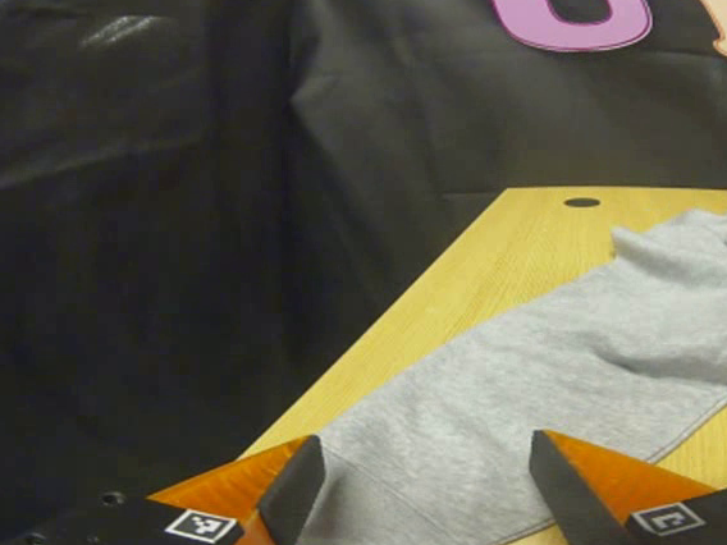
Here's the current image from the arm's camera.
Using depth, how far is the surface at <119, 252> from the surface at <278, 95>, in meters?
0.447 meters.

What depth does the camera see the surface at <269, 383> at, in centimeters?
73.2 centimeters.

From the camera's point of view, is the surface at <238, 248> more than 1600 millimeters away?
No.

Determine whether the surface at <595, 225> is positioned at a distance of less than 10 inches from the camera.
No.

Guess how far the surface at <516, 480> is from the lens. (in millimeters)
147 millimeters.

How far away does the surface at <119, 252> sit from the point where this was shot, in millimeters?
473 millimeters.

